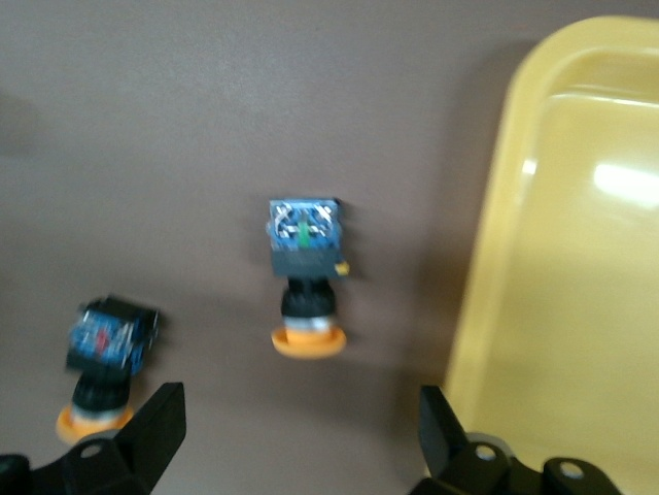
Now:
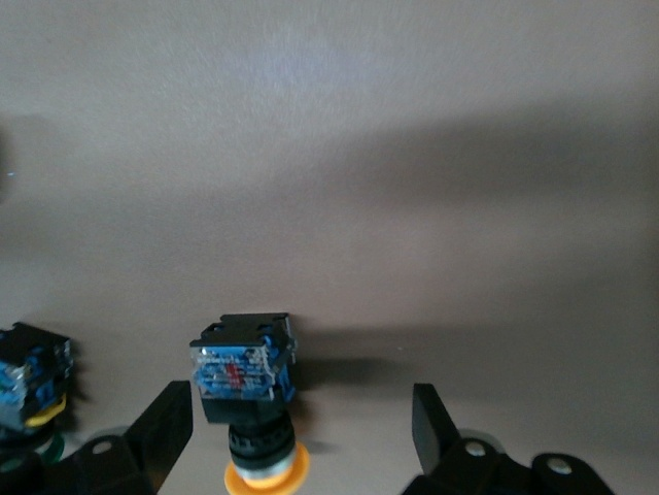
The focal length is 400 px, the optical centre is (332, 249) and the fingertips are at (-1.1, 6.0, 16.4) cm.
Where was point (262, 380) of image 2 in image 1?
[120, 350]
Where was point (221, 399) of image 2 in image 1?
[84, 356]
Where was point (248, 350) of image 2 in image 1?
[121, 322]
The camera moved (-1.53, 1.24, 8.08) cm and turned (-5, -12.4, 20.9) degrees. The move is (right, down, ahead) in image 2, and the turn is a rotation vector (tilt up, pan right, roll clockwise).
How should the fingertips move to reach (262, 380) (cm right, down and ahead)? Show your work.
Match in image 1: (120, 350)
Lens distortion: small
With the camera's turn undone = (120, 350) rotated by (5, 12.4, -20.9) degrees = (260, 356)
Parallax in y = 356 − 380 = -24 px
Pixels from centre = 356 − 249 = 107 px
Depth = (focal length × move down − pixels from centre × move ahead) ÷ parallax = (400 × 1.24 − 107 × 8.08) ÷ (-24) = (496 − 864.56) ÷ (-24) = -368.56 ÷ (-24) = 15.4 cm
Right of the camera = (x − centre x) × depth ÷ focal length = (262 − 332) × 15.4 ÷ 400 = -2.7 cm
Down from the camera = (y − centre y) × depth ÷ focal length = (380 − 249) × 15.4 ÷ 400 = 5.0 cm
Offset = (right, down, depth) − fingertips = (-2.7, 5.0, 15.4) − (-1.1, 6.0, 16.4) = (-1.6, -1.0, -1.0) cm
Between the fingers? maybe
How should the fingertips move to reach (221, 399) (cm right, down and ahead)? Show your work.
Match in image 1: (84, 356)
Lens distortion: small
With the camera's turn undone = (84, 356) rotated by (5, 12.4, -20.9) degrees = (235, 369)
Parallax in y = 369 − 399 = -30 px
Pixels from centre = 369 − 249 = 120 px
Depth = (focal length × move down − pixels from centre × move ahead) ÷ parallax = (400 × 1.24 − 120 × 8.08) ÷ (-30) = (496 − 969.6) ÷ (-30) = -473.6 ÷ (-30) = 15.8 cm
Right of the camera = (x − centre x) × depth ÷ focal length = (221 − 332) × 15.8 ÷ 400 = -4.4 cm
Down from the camera = (y − centre y) × depth ÷ focal length = (399 − 249) × 15.8 ÷ 400 = 5.9 cm
Offset = (right, down, depth) − fingertips = (-4.4, 5.9, 15.8) − (-1.1, 6.0, 16.4) = (-3.3, -0.1, -0.6) cm
Between the fingers? maybe
